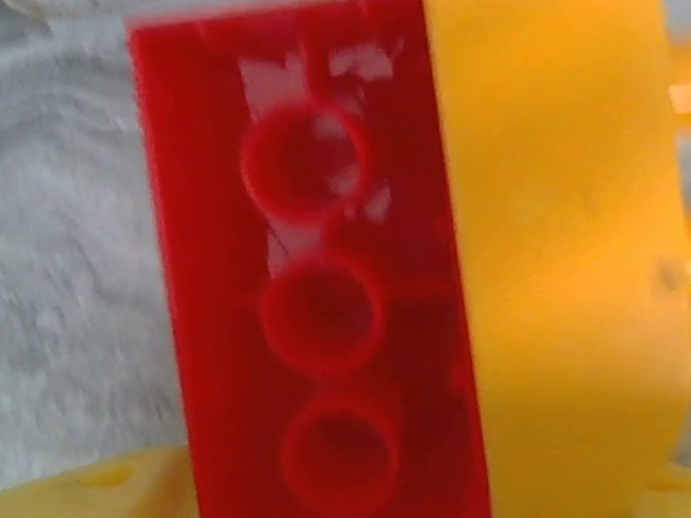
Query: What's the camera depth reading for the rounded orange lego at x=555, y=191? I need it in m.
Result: around 0.056 m
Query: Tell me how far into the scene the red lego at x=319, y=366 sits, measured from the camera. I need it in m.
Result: around 0.074 m
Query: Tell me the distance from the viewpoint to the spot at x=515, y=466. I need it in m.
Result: around 0.062 m
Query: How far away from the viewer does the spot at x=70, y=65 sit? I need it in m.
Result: around 0.094 m
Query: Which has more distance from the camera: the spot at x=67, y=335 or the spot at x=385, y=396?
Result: the spot at x=67, y=335
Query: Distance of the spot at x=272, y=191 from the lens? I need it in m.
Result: around 0.075 m
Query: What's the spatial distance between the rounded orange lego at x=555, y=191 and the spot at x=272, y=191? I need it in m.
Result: around 0.032 m
